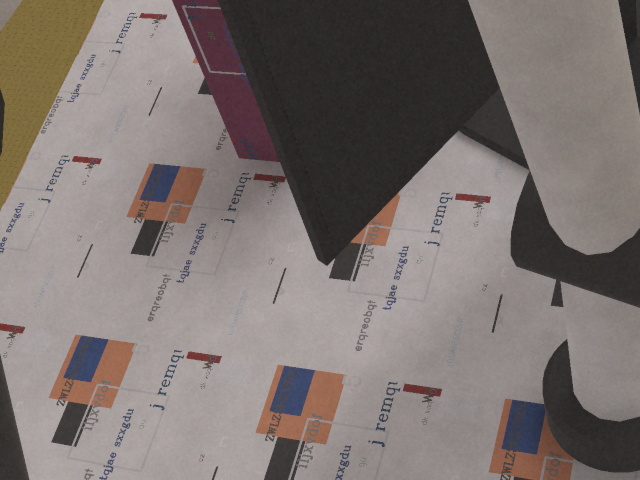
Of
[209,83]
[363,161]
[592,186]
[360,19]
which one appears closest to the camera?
[592,186]

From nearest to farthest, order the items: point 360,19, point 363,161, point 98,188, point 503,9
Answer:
point 503,9 → point 360,19 → point 363,161 → point 98,188

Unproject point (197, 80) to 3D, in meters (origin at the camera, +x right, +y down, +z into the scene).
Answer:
(-0.098, -0.128, 1.043)

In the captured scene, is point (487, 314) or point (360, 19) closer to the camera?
point (360, 19)

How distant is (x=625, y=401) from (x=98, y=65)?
0.55 meters

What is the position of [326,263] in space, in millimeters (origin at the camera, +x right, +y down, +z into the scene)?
(4, 14, 770)

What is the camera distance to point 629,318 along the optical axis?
2.195 feet

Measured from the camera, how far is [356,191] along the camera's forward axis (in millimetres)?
756

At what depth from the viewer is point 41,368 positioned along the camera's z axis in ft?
3.00

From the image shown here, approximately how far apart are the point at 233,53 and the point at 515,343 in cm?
27.1

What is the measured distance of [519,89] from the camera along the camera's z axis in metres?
0.49

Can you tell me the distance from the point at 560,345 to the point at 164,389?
26.9 centimetres

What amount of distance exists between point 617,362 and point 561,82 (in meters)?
0.27

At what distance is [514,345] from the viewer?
842 mm

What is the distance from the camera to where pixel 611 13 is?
0.46 metres

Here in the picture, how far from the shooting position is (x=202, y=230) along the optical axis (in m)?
0.95

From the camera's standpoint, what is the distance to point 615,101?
505mm

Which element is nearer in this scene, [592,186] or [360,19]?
[592,186]

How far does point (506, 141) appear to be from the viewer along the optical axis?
92.7 centimetres

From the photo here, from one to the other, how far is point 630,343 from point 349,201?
0.18 meters

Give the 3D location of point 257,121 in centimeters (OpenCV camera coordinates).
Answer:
(-4.5, -8.6, 93.8)

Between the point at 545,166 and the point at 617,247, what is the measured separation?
84 millimetres

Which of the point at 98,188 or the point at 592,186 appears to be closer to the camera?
the point at 592,186
